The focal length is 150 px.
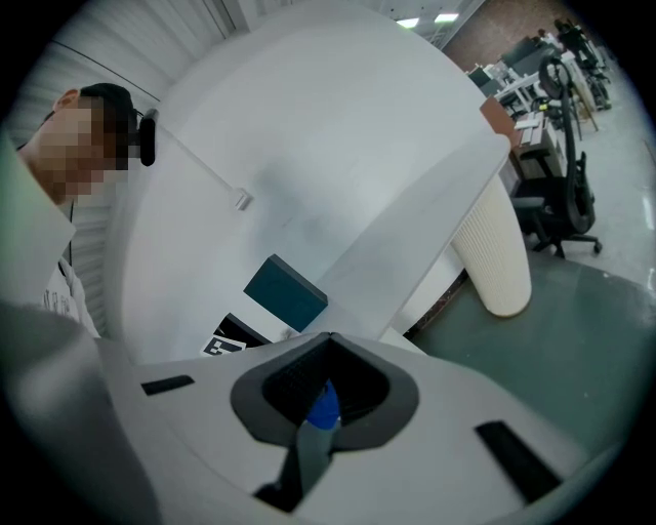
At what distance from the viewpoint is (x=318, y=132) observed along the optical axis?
24.76 inches

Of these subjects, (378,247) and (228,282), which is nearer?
(378,247)

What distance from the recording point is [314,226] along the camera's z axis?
728 mm

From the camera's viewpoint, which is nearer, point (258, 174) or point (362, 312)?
point (362, 312)

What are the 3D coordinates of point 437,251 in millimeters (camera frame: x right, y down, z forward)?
(193, -14, 241)

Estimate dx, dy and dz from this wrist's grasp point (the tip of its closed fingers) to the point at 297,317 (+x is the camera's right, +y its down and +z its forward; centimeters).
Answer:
(-9.4, 13.6, 37.4)

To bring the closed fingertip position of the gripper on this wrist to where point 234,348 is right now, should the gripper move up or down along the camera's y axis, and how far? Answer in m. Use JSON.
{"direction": "down", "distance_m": 0.088}

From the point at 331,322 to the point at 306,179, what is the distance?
0.627 m

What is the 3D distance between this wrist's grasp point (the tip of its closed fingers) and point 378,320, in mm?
183

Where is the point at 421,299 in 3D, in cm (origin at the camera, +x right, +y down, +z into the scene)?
(56.2, 24.3, 83.2)

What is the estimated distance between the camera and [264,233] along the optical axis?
0.723 m

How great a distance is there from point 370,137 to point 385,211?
0.393 metres

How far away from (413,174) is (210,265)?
120.5 centimetres

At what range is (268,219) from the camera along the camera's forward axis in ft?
2.331

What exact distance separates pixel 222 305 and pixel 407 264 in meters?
0.970

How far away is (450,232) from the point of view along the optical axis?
9.41 inches

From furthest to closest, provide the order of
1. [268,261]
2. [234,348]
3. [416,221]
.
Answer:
[268,261]
[416,221]
[234,348]

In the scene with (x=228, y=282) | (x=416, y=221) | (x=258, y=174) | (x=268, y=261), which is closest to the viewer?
(x=416, y=221)

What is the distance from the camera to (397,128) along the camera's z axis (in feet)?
2.072

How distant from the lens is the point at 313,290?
0.482m

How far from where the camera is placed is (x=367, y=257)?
49.0 cm

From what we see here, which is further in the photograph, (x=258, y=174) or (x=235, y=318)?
(x=258, y=174)

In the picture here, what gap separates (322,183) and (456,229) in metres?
0.607

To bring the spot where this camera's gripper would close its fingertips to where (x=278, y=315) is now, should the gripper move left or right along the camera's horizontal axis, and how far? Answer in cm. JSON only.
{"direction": "left", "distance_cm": 15.8}

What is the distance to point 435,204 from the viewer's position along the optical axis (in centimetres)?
34.7

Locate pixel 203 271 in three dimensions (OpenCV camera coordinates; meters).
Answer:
(-0.721, 0.067, 0.746)

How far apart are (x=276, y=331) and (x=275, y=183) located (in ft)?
2.675
